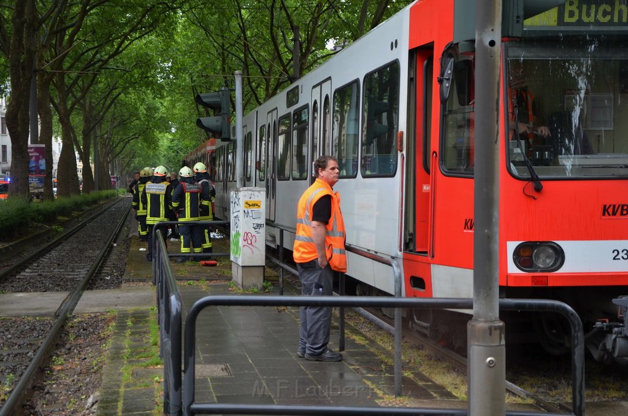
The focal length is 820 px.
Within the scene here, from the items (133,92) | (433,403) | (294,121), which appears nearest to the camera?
(433,403)

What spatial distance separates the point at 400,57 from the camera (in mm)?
7691

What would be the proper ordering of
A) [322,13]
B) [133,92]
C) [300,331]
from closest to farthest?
[300,331] < [322,13] < [133,92]

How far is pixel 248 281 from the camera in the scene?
1132 cm

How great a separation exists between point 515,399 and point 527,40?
8.93 feet

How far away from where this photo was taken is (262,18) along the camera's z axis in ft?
89.6

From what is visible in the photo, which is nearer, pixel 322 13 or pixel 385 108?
pixel 385 108

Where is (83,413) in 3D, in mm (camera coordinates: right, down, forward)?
(-1658, 1477, 5934)

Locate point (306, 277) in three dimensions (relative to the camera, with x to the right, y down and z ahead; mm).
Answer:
(-60, 586, 6992)

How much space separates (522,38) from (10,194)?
19571 mm

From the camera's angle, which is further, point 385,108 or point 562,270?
point 385,108

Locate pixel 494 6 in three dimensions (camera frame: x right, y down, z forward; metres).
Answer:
(0.89, -0.99, 4.06)

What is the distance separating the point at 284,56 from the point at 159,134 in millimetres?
43951

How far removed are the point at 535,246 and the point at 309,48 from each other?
754 inches

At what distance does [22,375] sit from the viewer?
7.11 m

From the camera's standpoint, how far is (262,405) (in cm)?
394

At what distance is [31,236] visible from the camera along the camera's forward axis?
21922mm

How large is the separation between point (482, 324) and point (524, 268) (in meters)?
2.25

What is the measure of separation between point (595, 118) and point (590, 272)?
120 cm

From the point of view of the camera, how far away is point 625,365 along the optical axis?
6.68 m

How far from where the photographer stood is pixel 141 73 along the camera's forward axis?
37.0 meters

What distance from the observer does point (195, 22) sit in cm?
3042

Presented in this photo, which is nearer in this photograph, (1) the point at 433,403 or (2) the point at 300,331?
(1) the point at 433,403
